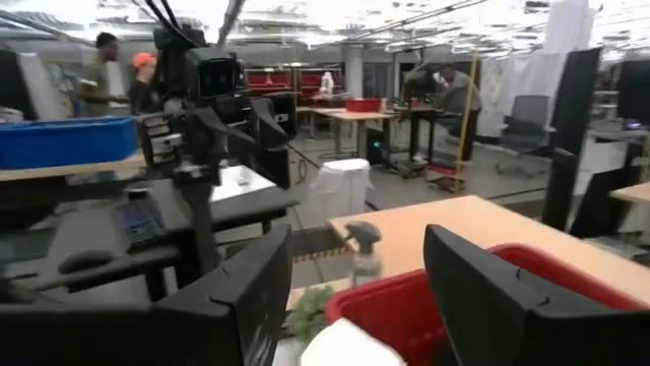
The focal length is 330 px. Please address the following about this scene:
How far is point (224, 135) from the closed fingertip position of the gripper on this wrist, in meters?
0.281

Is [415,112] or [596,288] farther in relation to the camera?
[415,112]

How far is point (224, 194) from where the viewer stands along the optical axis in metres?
1.296

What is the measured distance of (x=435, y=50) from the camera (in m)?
5.903

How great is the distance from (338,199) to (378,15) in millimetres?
4079

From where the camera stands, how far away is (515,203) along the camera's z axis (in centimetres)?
372.2

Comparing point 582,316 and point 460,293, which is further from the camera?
point 460,293

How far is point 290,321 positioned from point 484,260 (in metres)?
0.626

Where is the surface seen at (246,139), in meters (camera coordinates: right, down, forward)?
(-0.084, -0.047, 0.348)

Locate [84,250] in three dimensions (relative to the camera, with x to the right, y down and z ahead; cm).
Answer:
(-73.3, 20.1, 98.9)

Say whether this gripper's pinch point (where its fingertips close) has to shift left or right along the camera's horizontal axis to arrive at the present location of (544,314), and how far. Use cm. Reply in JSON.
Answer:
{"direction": "right", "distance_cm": 2.7}

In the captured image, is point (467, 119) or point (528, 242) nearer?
point (528, 242)

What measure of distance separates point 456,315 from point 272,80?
6.063m

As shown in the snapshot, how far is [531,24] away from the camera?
17.827 feet

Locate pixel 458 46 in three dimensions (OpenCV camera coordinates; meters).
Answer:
(2.352, -2.447, 5.791)

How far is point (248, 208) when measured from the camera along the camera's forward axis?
45.73 inches

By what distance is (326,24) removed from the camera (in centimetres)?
578.3

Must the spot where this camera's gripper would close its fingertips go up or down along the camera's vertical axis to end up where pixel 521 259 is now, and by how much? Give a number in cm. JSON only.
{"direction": "down", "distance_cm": 13.1}

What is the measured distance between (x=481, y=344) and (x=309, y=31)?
6.317 m

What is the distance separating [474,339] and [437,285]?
0.068 ft

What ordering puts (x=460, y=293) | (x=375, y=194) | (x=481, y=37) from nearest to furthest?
(x=460, y=293)
(x=375, y=194)
(x=481, y=37)

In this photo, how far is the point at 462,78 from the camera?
4.986m

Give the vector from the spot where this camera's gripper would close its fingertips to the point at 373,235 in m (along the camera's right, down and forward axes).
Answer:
(0.084, 0.083, 0.549)

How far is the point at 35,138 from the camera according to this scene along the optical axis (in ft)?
6.012

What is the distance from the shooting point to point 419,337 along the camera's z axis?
23.73 inches

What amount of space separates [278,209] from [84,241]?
629 mm

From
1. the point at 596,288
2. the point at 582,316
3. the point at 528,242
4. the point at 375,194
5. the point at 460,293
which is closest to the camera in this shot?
the point at 582,316
